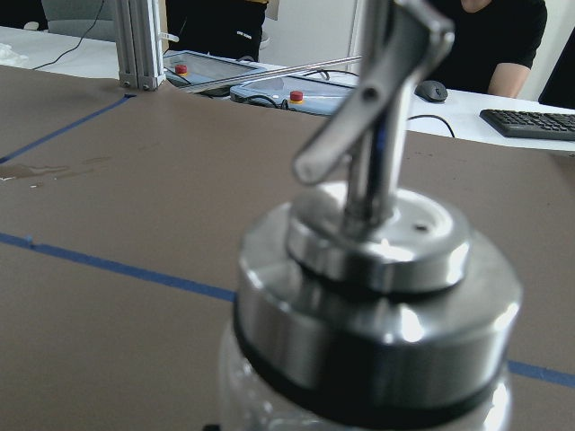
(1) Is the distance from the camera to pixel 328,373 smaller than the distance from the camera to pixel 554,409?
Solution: Yes.
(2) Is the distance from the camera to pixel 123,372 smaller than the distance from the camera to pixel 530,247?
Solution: Yes.
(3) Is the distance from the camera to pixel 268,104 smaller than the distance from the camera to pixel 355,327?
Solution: No.
